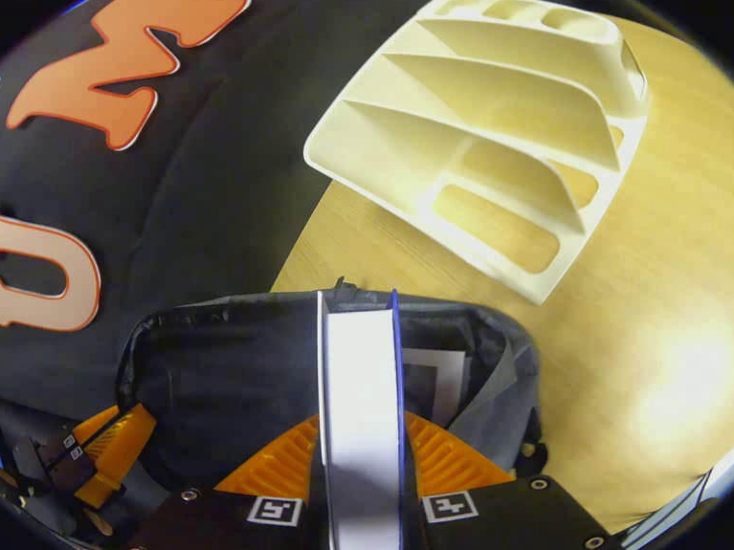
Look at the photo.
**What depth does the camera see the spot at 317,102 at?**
475 mm

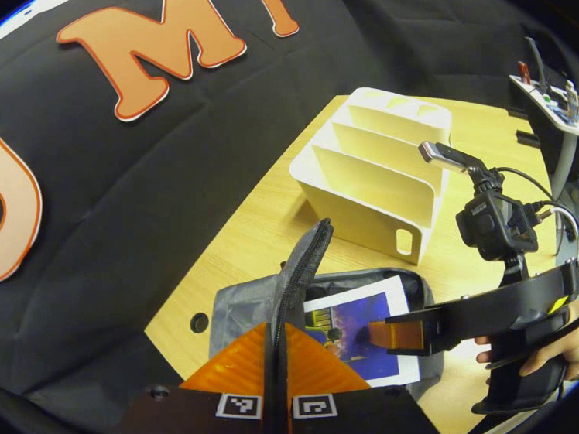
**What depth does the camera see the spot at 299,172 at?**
433 mm

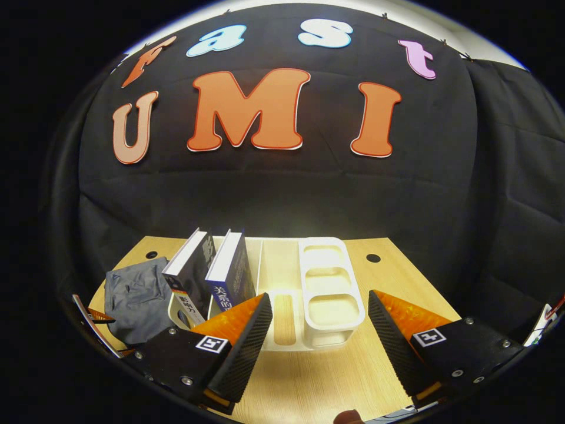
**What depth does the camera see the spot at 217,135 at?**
501 mm

